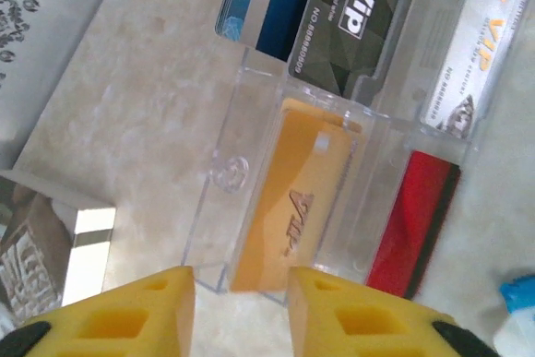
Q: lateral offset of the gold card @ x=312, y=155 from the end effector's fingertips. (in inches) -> From here, 1.3 inches right.
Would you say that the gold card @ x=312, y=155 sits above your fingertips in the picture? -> Yes.
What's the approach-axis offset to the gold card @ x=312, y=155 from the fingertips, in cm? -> Around 7.8 centimetres to go.
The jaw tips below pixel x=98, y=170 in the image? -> Yes.
